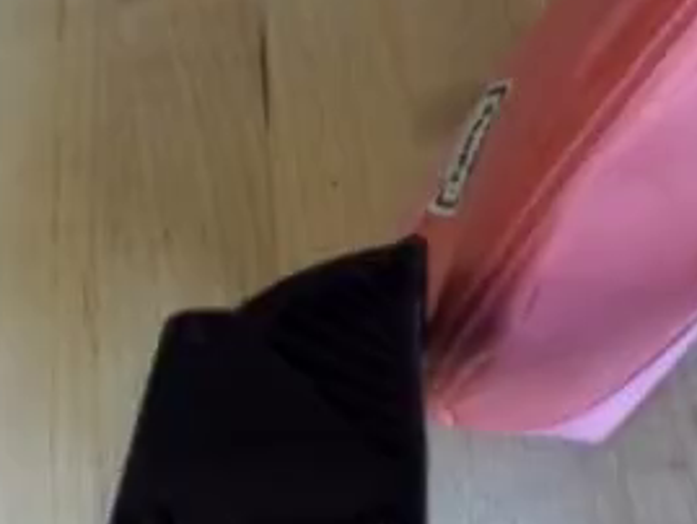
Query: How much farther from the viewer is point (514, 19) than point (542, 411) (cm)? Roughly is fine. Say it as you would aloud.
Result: Eight centimetres.
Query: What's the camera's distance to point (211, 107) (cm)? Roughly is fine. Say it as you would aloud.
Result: Thirty centimetres.
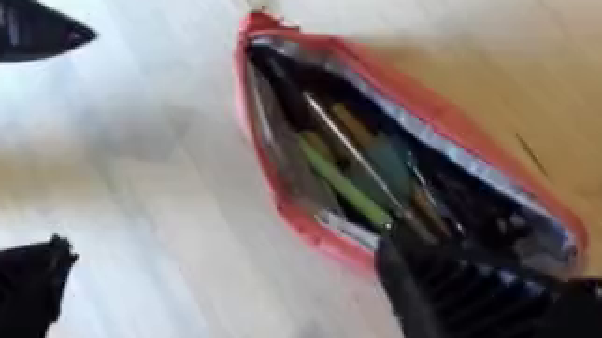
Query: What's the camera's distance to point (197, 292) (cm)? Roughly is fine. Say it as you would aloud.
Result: Forty-six centimetres.
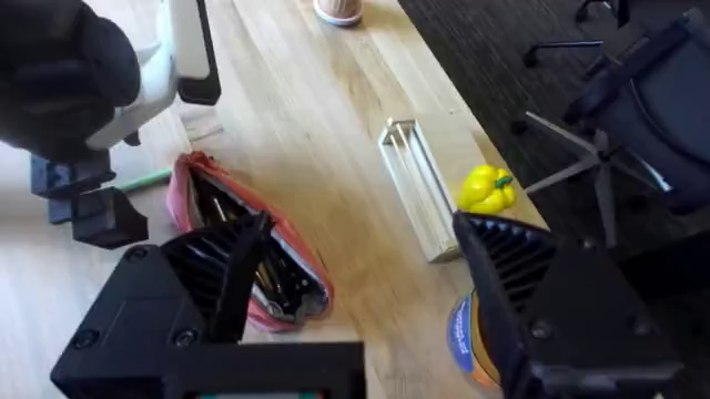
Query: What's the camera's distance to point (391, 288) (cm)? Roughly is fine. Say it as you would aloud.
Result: Forty-nine centimetres.
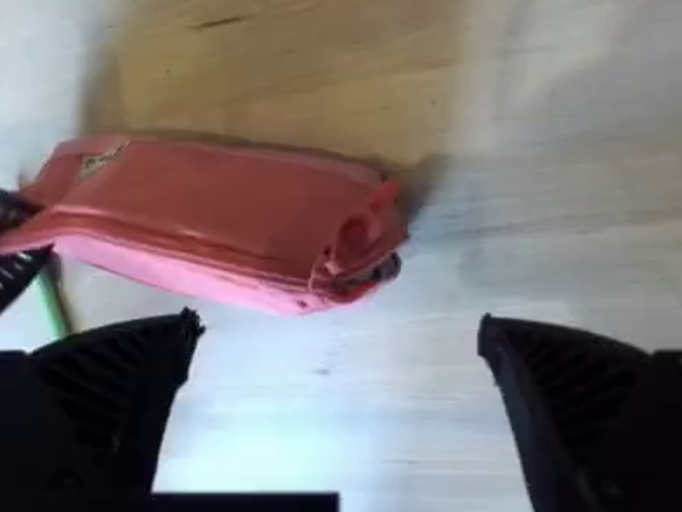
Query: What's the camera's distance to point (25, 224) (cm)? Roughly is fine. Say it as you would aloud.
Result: Thirty-two centimetres.
